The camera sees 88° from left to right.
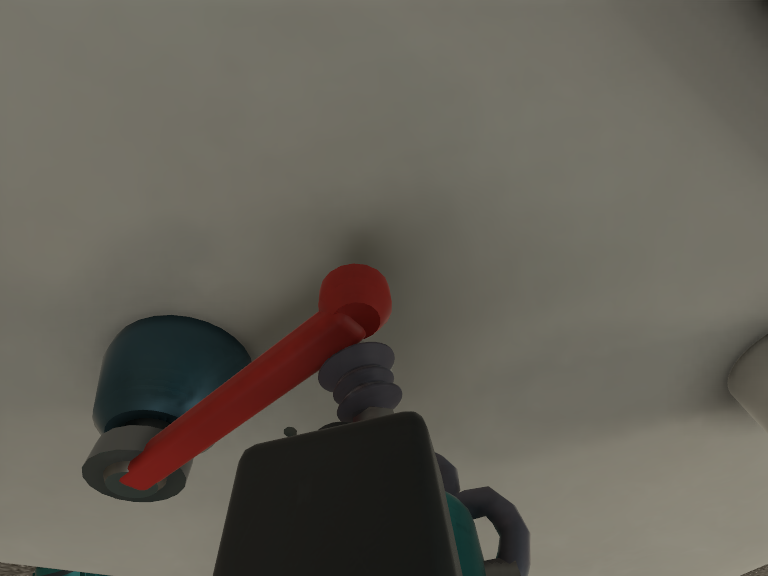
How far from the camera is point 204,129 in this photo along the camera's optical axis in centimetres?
13.6

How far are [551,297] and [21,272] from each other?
0.23 m

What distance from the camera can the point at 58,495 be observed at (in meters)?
0.25

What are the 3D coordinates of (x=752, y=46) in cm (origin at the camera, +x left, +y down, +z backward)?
(-12.6, -8.2, -13.6)

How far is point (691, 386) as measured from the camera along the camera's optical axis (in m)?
0.24

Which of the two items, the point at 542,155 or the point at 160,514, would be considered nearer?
the point at 542,155

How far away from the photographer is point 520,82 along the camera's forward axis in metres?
0.14

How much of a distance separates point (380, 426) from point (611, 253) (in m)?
0.16

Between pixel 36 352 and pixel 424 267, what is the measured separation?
0.18 m

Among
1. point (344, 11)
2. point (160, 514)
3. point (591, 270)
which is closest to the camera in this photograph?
point (344, 11)

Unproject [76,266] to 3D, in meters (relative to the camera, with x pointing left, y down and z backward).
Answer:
(0.124, -0.009, -0.161)

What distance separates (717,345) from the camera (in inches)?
8.72

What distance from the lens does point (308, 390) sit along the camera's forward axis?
0.702 feet

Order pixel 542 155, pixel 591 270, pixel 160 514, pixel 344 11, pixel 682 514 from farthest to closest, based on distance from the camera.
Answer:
pixel 682 514 → pixel 160 514 → pixel 591 270 → pixel 542 155 → pixel 344 11

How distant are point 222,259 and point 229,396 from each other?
0.06 metres

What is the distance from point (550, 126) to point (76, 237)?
0.604 ft

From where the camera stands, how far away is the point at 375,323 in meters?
0.12

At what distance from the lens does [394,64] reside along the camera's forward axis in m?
0.13

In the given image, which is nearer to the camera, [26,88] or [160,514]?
[26,88]

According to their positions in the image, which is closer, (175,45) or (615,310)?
(175,45)

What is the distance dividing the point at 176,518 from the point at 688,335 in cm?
34.2

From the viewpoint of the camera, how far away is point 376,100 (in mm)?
135

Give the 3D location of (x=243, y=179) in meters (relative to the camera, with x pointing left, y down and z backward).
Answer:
(0.052, -0.040, -0.147)
